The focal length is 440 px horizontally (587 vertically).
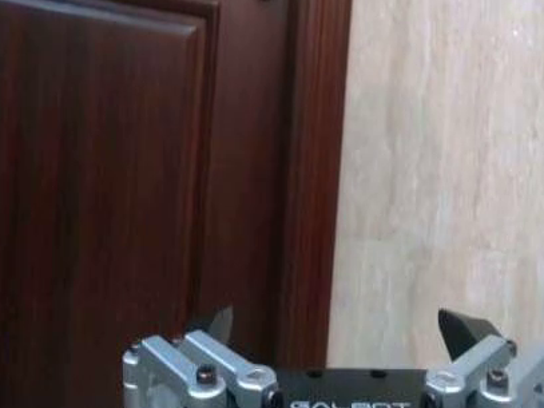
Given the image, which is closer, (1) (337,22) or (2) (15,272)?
(1) (337,22)

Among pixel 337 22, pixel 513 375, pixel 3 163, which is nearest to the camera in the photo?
pixel 513 375

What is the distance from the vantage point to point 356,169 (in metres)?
0.670

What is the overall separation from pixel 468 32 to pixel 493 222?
245 mm

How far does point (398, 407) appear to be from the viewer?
131 mm

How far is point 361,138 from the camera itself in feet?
2.195

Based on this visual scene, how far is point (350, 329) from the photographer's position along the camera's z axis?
68.2 cm

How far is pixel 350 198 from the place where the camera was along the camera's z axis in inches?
26.41

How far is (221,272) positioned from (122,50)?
31.7 cm

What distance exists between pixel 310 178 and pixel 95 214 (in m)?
0.353

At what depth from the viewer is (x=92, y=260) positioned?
0.738 metres

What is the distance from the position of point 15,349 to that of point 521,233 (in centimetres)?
84.4

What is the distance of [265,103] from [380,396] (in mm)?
646

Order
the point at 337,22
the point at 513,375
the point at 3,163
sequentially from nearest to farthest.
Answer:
the point at 513,375 < the point at 337,22 < the point at 3,163

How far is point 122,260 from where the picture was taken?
2.444 ft

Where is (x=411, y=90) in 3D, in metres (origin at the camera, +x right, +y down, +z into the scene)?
(0.227, -0.138, 0.677)

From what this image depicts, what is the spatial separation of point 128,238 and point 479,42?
0.632 m

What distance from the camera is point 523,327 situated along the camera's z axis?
72.6 cm

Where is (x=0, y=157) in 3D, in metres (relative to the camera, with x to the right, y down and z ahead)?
(-0.410, -0.055, 0.707)

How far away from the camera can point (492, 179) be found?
27.75 inches

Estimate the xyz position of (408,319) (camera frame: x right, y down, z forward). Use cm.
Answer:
(22.5, 14.0, 69.5)

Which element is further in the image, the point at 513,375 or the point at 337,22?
the point at 337,22

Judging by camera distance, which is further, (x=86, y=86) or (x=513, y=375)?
(x=86, y=86)
